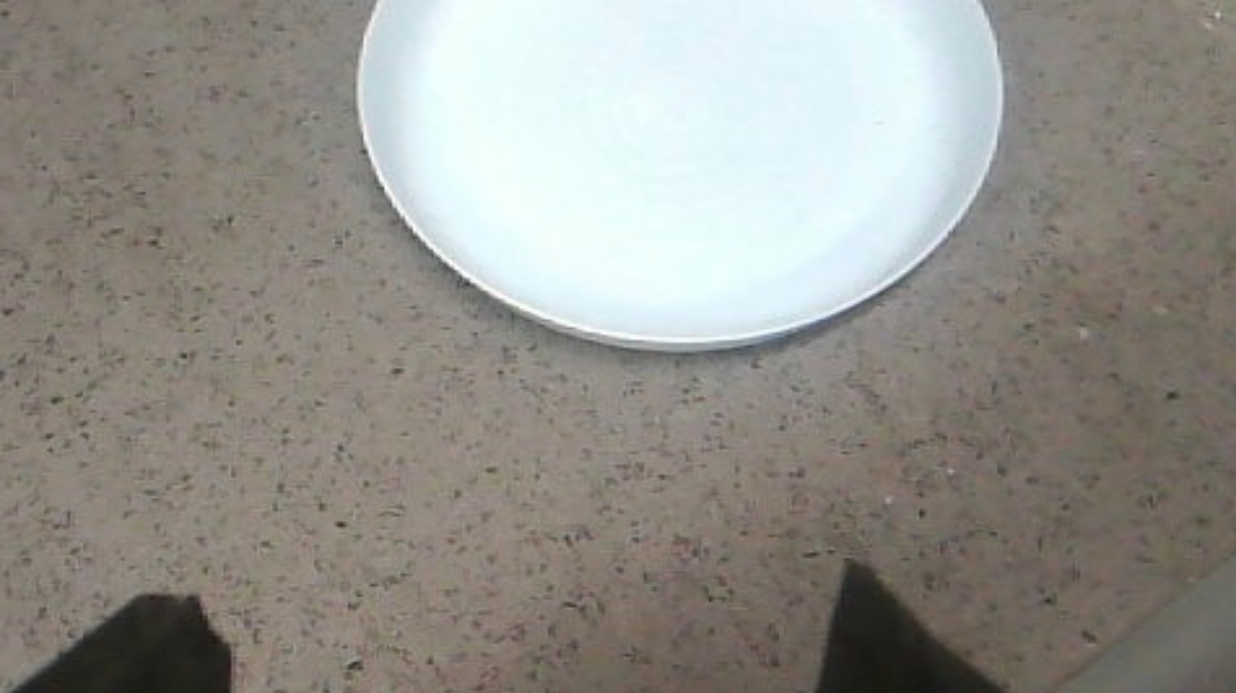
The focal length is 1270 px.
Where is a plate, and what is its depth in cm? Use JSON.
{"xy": [684, 86], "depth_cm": 38.3}
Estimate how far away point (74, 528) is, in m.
0.331
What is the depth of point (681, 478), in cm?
32.9
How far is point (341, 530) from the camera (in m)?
0.327
